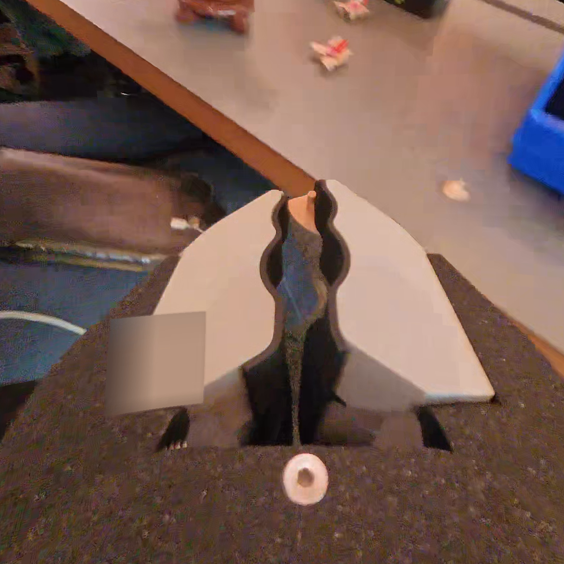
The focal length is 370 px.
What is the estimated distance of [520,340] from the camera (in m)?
0.072

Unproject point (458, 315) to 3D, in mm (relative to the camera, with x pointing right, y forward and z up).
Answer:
(37, 77, -6)

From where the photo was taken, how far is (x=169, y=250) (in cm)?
34.8

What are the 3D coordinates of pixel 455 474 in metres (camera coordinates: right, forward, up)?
(0.024, 0.053, -0.025)

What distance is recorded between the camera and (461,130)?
0.312 meters

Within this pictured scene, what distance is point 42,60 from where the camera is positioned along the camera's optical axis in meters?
1.275

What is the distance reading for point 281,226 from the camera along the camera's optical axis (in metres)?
0.120

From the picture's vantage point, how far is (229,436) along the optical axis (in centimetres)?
6.2

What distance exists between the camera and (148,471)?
5.6 centimetres

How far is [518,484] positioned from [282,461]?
33mm

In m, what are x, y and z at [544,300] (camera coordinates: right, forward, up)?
(0.162, 0.223, -0.009)

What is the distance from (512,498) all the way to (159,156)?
45.1 centimetres

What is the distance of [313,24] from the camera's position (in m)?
0.395

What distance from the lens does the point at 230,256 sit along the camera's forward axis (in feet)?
0.309
